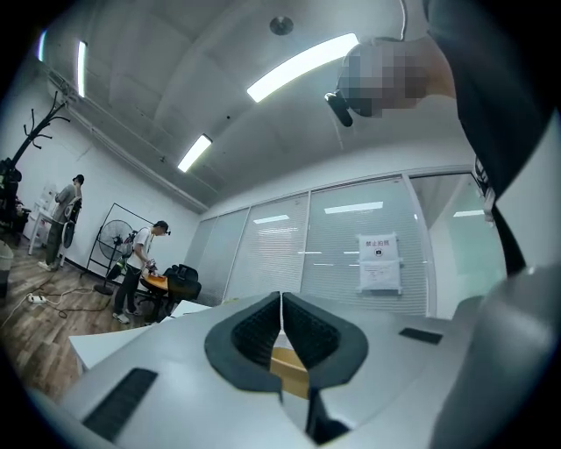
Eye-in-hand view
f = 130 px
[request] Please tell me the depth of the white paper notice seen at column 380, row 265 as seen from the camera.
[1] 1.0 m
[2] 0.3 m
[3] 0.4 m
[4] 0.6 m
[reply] 1
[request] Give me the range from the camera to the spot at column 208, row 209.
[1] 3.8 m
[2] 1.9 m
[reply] 1
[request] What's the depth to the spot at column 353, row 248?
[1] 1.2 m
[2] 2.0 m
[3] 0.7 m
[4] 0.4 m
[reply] 1
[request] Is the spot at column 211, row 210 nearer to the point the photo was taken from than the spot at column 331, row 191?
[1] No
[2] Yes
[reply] 1
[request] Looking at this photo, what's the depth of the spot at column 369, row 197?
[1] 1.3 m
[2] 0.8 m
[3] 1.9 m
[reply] 1
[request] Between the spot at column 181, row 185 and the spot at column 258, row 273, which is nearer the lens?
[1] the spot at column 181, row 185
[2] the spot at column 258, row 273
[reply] 2
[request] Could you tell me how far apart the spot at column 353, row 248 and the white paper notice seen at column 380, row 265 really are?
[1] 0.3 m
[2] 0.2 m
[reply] 1
